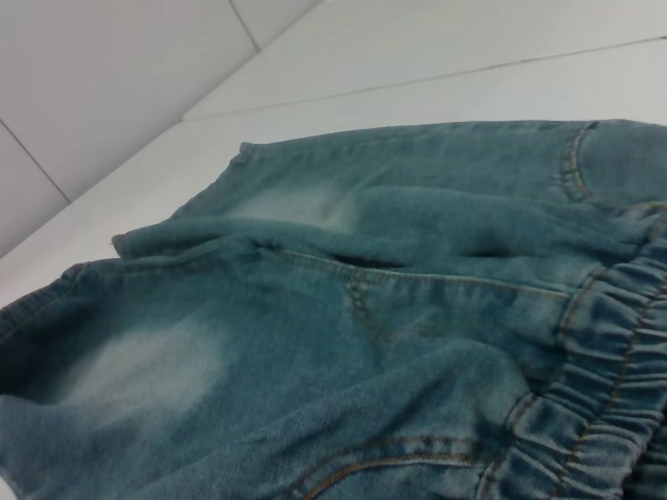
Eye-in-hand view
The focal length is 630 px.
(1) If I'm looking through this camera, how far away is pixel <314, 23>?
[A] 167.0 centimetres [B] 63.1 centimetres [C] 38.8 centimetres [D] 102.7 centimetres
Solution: [D] 102.7 centimetres
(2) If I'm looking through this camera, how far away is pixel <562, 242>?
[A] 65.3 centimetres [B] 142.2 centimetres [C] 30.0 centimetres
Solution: [C] 30.0 centimetres
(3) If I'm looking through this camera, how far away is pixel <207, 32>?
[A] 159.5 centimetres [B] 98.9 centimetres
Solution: [B] 98.9 centimetres
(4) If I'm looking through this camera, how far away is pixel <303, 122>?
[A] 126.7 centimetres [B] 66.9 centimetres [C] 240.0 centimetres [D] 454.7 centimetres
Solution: [B] 66.9 centimetres
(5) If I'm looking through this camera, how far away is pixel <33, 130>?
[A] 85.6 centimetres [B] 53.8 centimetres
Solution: [A] 85.6 centimetres
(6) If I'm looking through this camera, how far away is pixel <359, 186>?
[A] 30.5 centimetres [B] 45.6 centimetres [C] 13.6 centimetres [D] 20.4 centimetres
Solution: [B] 45.6 centimetres
